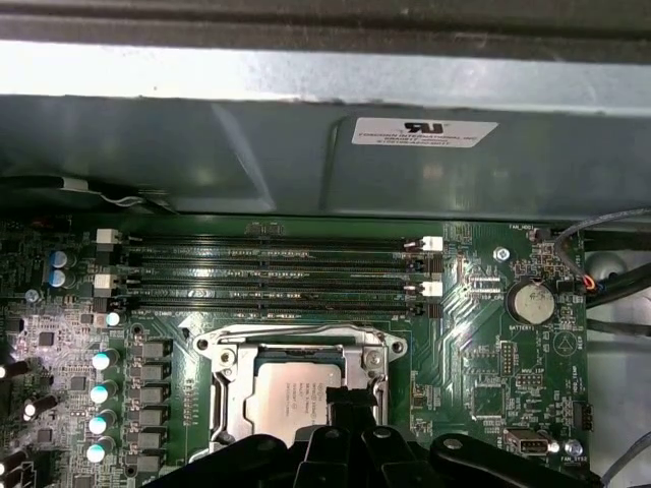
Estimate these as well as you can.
(1) Next, the distance between the cpu cover at pixel (296, 351) and the round coin battery at pixel (528, 300).
Solution: 115 millimeters
(2) Compute the depth of the cpu cover at pixel (296, 351) in camera coordinates.
Solution: 191 millimeters
(3) In this picture, how far from the camera is the round coin battery at pixel (528, 300)?
Solution: 194 millimeters
(4) Tell me how far into the scene the spot at (472, 380) sits, measured from the camera.
Solution: 197 millimeters
(5) Based on this photo, what's the distance between the spot at (309, 402) and the spot at (448, 160)?
Solution: 128 millimeters
(6) Which has more distance from the camera: the spot at (455, 354) or the spot at (307, 127)?
Solution: the spot at (455, 354)
(7) The spot at (448, 160) or the spot at (38, 298), farther from camera?
Solution: the spot at (38, 298)
(8) Checking: how far is the spot at (21, 449) from my camera right now?
Solution: 187 millimeters
